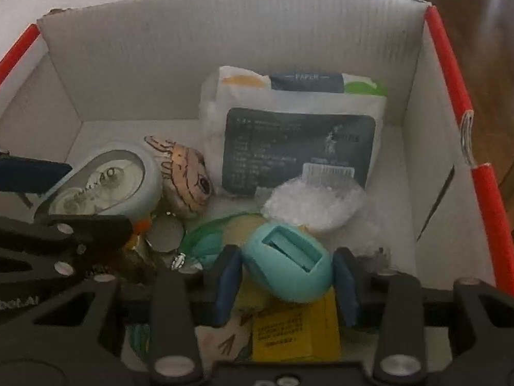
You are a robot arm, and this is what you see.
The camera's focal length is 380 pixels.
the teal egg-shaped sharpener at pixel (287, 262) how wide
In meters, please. 0.036 metres
